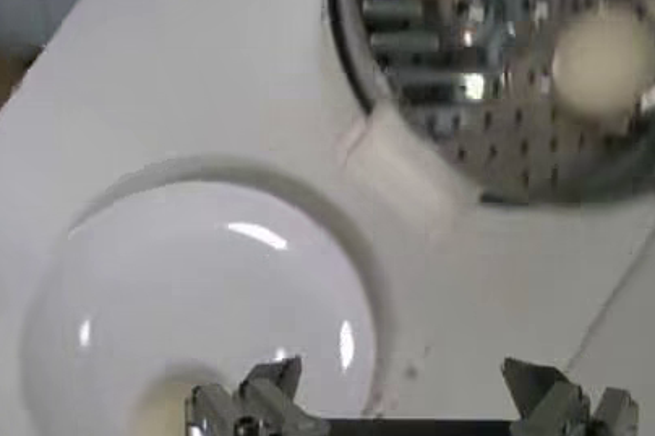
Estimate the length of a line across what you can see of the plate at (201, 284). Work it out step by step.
Real size ≈ 30.6 cm
Opposite edges: (39, 432), (337, 244)
Size in the image = √((337 - 39)² + (432 - 244)²) = 352 px
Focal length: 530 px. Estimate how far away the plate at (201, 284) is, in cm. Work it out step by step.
Distance from the camera = focal length × real size / size in the image = 530 × 30.6 / 352 = 46.1 cm
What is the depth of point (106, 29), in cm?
46.3
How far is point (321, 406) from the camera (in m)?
0.527
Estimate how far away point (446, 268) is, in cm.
54.8
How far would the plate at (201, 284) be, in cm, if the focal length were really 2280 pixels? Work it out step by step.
Distance from the camera = focal length × real size / size in the image = 2280 × 30.6 / 352 = 198.2 cm
